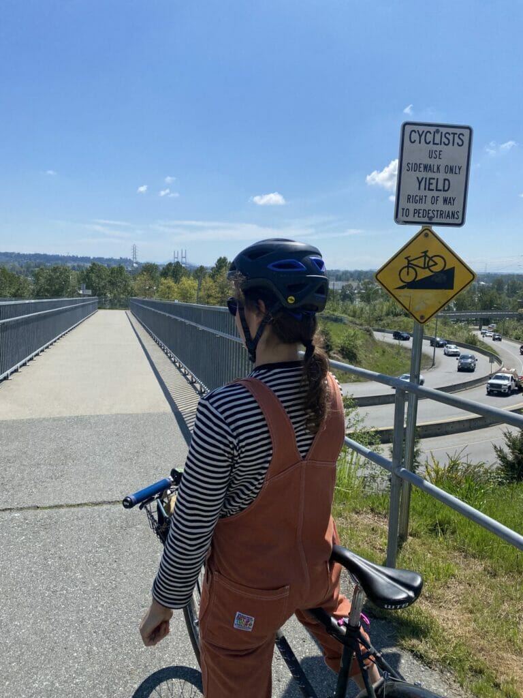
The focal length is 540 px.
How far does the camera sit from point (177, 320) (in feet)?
40.1

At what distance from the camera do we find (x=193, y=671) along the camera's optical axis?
2430 millimetres

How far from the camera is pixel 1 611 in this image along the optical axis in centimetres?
295

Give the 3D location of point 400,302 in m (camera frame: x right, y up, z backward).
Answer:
(1.11, 0.37, -4.30)

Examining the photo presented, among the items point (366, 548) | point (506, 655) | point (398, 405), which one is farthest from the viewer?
point (366, 548)

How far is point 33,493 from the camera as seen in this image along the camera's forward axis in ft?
15.1

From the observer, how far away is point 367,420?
39906 mm

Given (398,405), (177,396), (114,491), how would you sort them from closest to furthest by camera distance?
(398,405), (114,491), (177,396)

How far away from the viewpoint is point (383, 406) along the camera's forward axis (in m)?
47.0

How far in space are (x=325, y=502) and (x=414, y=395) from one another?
5.69ft

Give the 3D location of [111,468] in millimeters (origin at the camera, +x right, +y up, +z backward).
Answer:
(-1483, -1180, -5309)

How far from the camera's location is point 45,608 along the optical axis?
300cm

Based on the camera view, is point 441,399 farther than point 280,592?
Yes

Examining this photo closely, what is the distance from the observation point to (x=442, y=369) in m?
77.6

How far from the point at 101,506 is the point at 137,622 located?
5.42 feet

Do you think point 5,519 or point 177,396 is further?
point 177,396

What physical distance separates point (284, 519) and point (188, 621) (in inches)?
36.4

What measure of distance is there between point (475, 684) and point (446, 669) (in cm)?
15

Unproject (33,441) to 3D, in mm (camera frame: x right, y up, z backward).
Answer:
(-2606, -1056, -6148)

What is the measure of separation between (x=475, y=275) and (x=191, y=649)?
3246 millimetres

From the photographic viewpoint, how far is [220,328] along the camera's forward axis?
7.48 metres

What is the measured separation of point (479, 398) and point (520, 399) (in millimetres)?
3966
